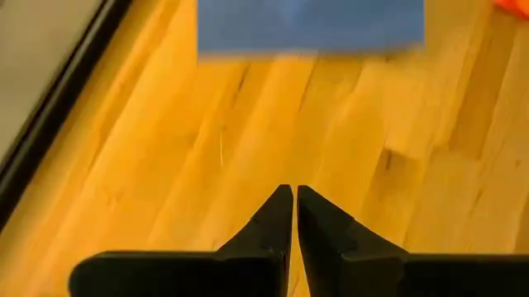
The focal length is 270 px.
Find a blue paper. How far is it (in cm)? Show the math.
Position in the image: (245, 25)
Opposite edges: (197, 26), (423, 26)
Size in pixels = 423 − 197 = 226 px
Actual size ≈ 24.3 cm
Distance = focal length × actual size ÷ size in pixels = 270 × 24.3 ÷ 226 = 29.0 cm
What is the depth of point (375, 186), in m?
0.249
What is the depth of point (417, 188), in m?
0.247
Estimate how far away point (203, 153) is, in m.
0.267
